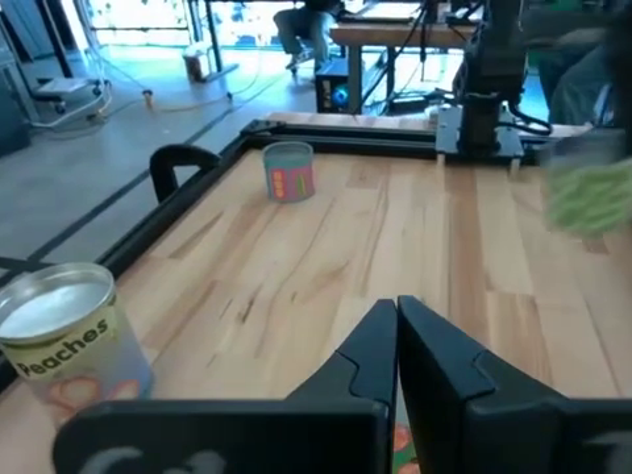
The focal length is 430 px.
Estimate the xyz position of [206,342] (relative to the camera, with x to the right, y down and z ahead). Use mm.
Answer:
(-91, 89, 366)

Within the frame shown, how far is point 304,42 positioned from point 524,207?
11.627ft

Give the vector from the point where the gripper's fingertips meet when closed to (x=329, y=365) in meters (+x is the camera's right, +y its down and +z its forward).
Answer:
(-0.018, 0.001, -0.039)

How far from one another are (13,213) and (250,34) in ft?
10.154

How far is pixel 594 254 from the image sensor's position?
0.425m

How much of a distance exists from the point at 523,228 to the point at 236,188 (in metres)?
0.375

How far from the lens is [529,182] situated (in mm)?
565

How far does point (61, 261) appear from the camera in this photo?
1975 mm

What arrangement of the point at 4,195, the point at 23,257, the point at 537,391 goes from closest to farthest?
the point at 537,391 < the point at 23,257 < the point at 4,195

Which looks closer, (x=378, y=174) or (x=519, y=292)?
(x=519, y=292)

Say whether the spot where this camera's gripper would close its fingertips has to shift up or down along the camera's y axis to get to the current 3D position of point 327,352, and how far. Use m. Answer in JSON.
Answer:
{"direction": "down", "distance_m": 0.073}

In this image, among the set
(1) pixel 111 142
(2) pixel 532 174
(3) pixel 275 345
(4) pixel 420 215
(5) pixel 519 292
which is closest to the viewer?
(3) pixel 275 345

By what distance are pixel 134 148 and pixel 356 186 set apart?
113.23 inches

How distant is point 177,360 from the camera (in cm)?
35.3

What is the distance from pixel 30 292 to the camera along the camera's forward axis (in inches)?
10.99

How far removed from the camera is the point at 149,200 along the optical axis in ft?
7.896

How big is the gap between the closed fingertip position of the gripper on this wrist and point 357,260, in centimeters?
33.9

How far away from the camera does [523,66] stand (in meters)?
0.534

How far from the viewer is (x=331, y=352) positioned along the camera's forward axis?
1.136 ft

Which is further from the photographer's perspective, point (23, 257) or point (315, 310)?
point (23, 257)

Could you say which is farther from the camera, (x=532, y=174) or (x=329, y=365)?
(x=532, y=174)

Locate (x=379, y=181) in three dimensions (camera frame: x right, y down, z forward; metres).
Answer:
(0.091, -0.078, 0.595)

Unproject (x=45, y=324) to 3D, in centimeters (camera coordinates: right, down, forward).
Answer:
(-15.3, 5.0, 25.4)

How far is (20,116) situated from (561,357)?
12.336 feet

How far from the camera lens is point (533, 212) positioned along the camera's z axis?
0.500 meters

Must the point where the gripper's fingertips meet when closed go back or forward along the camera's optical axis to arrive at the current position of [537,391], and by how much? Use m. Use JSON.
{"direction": "back", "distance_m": 0.050}

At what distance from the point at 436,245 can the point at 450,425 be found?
41.2 cm
